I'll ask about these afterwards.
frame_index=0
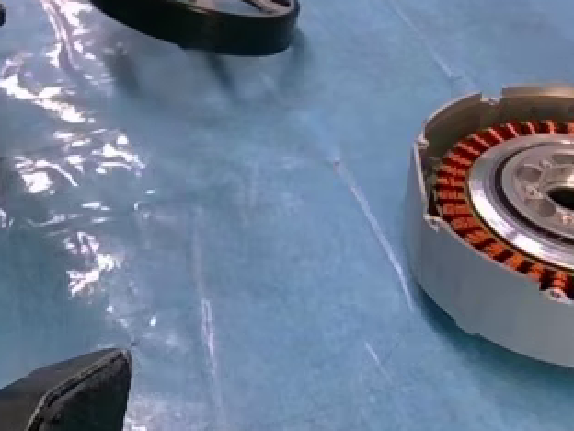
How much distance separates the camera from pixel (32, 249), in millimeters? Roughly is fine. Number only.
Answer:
211
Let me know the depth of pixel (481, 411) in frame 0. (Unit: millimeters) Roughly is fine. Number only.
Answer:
171
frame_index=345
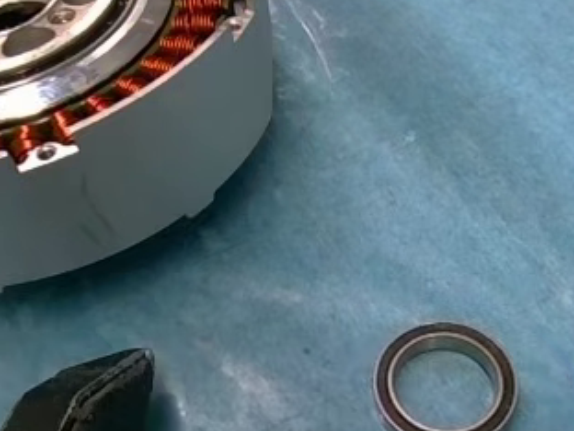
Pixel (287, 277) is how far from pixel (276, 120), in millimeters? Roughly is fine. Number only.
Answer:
38
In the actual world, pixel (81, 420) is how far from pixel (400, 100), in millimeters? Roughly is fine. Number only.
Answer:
93
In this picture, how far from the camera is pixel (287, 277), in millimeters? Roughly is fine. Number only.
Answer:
119
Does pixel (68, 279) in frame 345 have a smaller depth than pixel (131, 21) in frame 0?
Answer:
yes
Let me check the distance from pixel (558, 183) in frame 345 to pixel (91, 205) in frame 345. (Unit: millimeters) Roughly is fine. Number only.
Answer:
78
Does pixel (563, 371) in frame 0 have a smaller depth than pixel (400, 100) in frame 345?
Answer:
no
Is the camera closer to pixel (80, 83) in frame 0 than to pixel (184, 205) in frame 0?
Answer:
no
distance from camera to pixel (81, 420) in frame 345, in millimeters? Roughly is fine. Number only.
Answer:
76
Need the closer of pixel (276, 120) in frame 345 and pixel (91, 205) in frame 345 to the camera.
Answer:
pixel (91, 205) in frame 345
